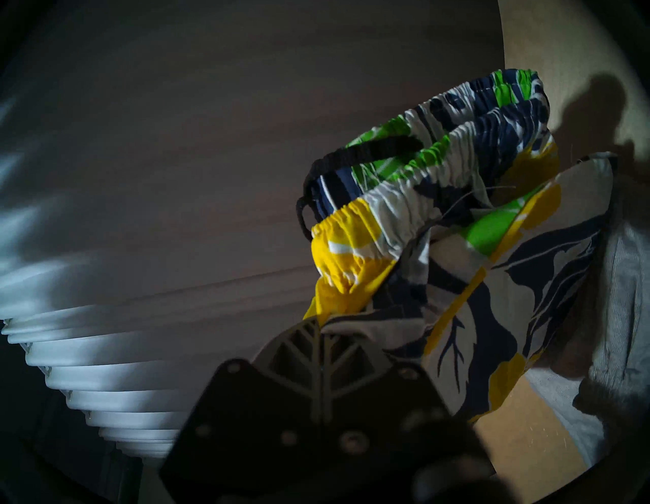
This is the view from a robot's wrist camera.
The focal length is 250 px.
Question: Distance of the spot at pixel (183, 315) from the lens? Give it in centimeters. Leave out the unit.
Answer: 92.7

Question: What's the depth of the spot at pixel (171, 383) in this frame? Give it in centimeters. Leave out the unit.
Answer: 111.1

Question: From this vantage point, how far off is the spot at pixel (243, 342)? Give it in centimeters. Leave out the unit.
Answer: 102.4

